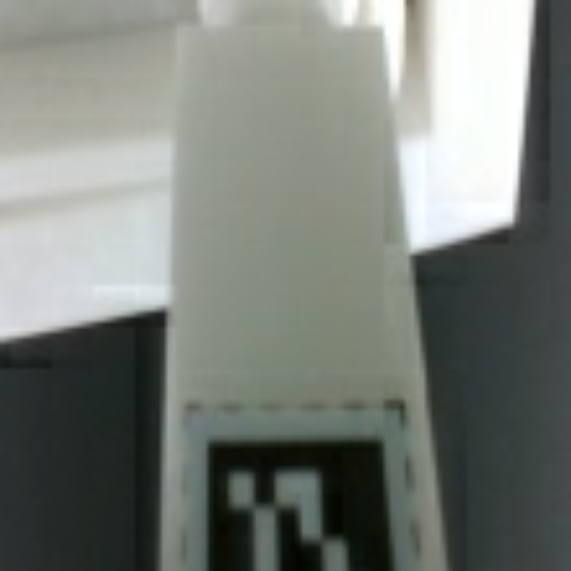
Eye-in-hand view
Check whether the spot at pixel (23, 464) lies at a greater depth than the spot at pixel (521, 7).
Yep
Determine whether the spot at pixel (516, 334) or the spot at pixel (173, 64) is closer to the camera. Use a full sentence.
Of the spot at pixel (516, 334) and the spot at pixel (173, 64), the one in front from the camera's view is the spot at pixel (173, 64).
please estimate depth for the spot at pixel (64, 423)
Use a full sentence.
The distance between the camera and the spot at pixel (64, 423) comes out to 250 millimeters.
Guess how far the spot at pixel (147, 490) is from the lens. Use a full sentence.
The spot at pixel (147, 490) has a depth from the camera of 264 millimeters.
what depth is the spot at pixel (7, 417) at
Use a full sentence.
The estimated depth of the spot at pixel (7, 417) from the camera is 247 millimeters.
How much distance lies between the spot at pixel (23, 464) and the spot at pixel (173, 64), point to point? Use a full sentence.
A string stretched from the spot at pixel (23, 464) to the spot at pixel (173, 64) would measure 106 millimeters.
